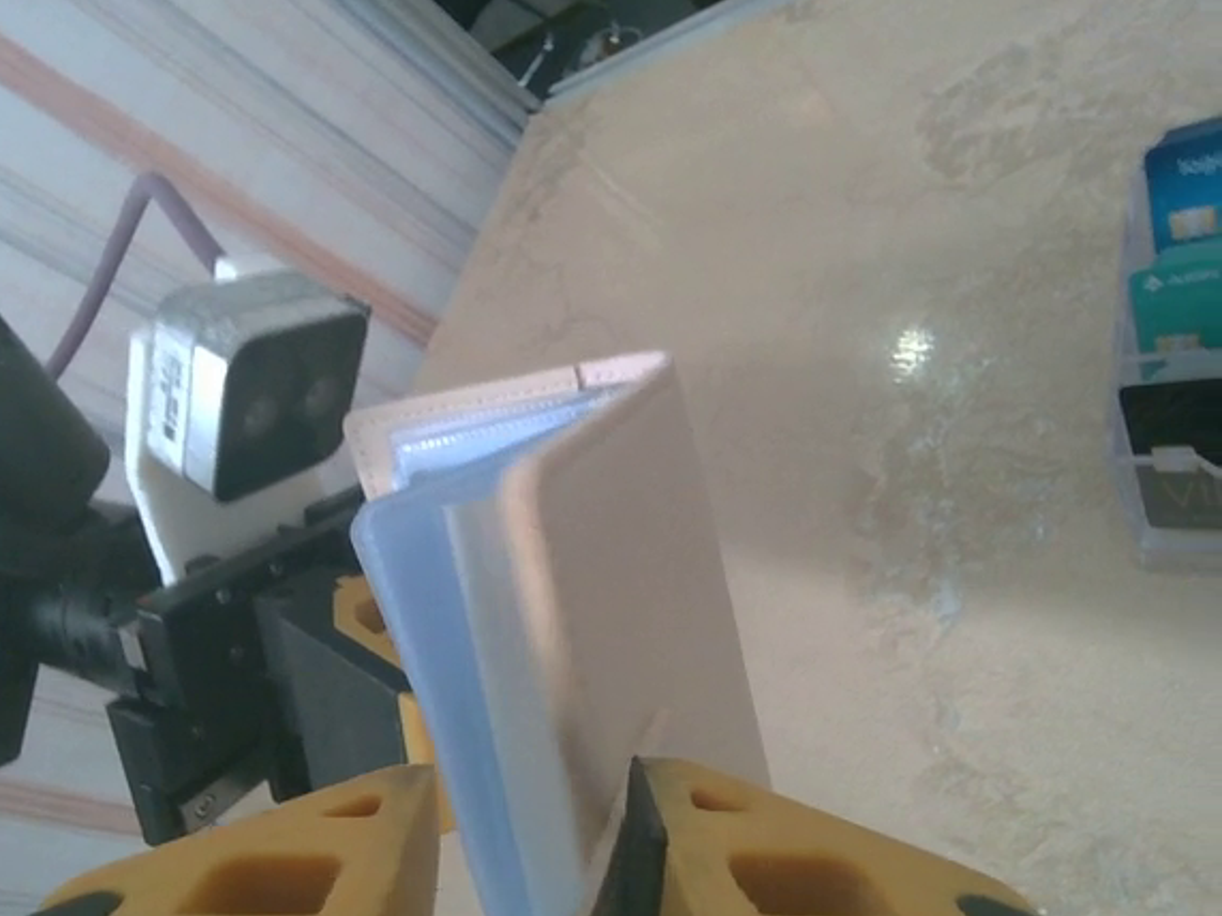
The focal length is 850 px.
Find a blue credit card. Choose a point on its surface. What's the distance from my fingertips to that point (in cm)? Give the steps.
Where the fingertips would meet: pixel (538, 799), depth ≈ 9.4 cm
Blue credit card: pixel (1186, 159), depth ≈ 25.7 cm
Ahead = object depth - fingertip depth = 25.7 - 9.4 = 16.3 cm
Right of the fingertips ≈ 20.1 cm
Down from the fingertips ≈ -13.7 cm
Total distance = sqrt(ahead^2 + right^2 + down^2) = sqrt(16.3^2 + 20.1^2 + (-13.7)^2) = 29.3 cm
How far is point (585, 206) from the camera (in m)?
0.68
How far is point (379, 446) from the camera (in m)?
0.19
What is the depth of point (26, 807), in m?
0.69
